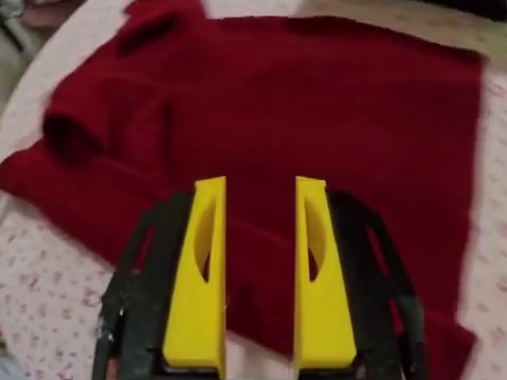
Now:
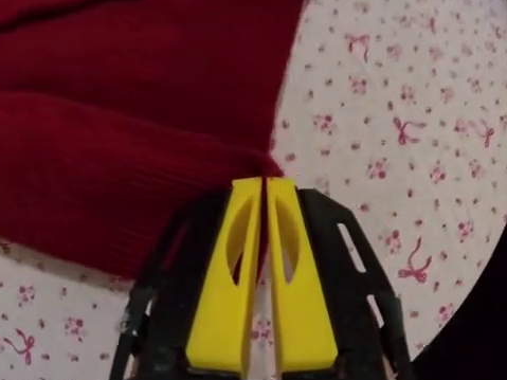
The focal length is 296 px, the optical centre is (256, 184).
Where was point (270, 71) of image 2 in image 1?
[464, 184]
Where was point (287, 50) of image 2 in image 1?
[474, 164]
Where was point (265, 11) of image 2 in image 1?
[453, 126]
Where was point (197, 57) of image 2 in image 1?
[407, 169]
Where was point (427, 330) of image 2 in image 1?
out of view
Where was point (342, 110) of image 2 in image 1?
out of view
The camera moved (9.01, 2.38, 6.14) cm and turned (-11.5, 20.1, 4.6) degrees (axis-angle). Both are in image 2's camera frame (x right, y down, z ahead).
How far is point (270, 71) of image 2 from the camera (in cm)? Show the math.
In image 1: (464, 184)
Lens distortion: too large to triangulate
Depth by eye ~ 22.5 cm
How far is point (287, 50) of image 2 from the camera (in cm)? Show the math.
In image 1: (474, 164)
Lens distortion: too large to triangulate
Depth by eye ~ 23.4 cm
